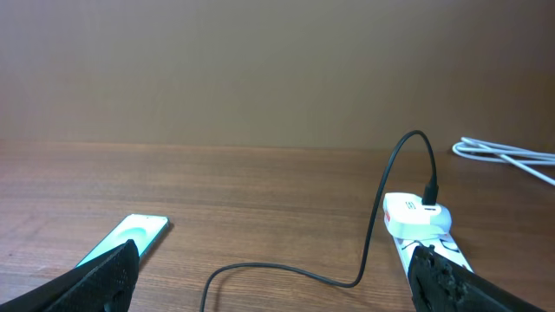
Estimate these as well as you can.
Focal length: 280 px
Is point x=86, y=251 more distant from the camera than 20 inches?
no
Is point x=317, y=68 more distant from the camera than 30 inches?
no
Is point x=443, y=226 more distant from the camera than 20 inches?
no
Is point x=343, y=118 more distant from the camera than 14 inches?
yes
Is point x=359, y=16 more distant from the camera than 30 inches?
no
